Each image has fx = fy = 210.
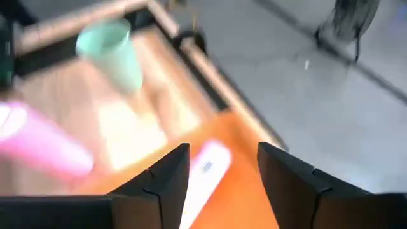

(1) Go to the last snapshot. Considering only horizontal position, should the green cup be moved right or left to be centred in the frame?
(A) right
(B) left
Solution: A
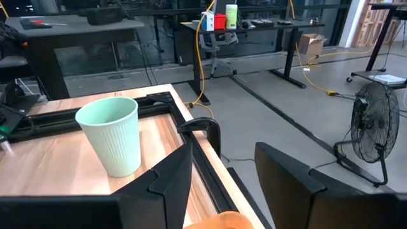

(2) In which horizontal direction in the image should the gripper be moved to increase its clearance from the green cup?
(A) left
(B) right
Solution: B
